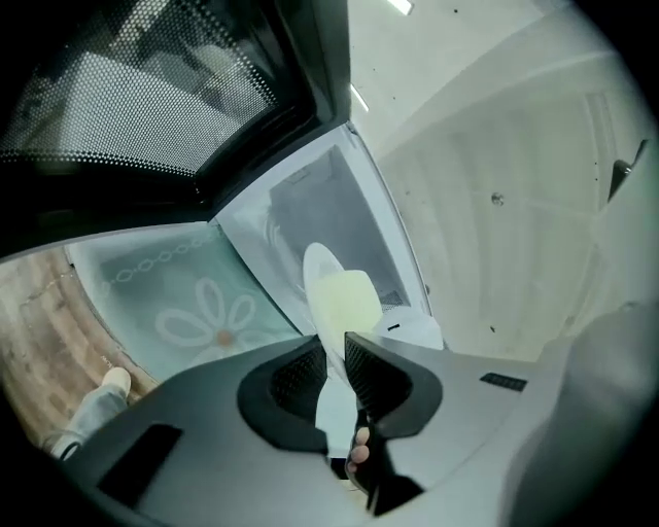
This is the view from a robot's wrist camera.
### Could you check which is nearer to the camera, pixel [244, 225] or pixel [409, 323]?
pixel [244, 225]

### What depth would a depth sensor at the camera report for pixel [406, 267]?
21.1 cm

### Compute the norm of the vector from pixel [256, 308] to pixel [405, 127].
249.8 cm

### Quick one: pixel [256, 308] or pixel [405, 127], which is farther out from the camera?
pixel [405, 127]

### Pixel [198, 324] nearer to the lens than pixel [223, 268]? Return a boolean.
true

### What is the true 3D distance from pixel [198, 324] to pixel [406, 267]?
27.6 cm

